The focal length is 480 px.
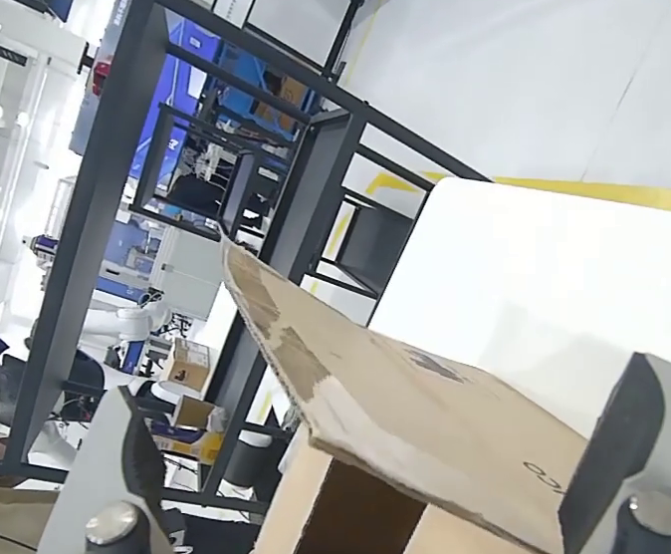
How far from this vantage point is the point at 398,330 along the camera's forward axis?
0.658 meters

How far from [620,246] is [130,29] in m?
0.663

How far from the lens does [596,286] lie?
0.370 meters

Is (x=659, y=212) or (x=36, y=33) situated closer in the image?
(x=659, y=212)

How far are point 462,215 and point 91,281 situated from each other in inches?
26.24

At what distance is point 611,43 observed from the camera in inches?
55.77

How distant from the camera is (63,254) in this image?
28.84 inches

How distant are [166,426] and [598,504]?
88.4cm

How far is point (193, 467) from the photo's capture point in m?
0.872

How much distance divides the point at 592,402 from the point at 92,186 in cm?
70.4

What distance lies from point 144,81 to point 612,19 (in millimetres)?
1411

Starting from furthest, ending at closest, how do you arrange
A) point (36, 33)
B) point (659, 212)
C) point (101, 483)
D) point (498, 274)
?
point (36, 33)
point (498, 274)
point (659, 212)
point (101, 483)

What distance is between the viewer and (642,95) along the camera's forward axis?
1.228m

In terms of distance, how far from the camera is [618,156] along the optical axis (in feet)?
4.002

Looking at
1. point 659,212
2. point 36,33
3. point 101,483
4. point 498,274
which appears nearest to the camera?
point 101,483

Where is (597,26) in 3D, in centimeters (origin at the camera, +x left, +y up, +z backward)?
(-83.6, 80.7, -150.7)

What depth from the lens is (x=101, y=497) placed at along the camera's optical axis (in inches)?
3.38

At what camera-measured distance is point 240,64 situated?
3.276 m

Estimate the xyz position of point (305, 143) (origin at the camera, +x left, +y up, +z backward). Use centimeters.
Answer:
(6.9, 27.9, -109.5)

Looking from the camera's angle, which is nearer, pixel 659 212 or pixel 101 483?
pixel 101 483

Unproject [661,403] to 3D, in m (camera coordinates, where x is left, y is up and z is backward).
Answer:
(-0.056, -0.022, -0.075)
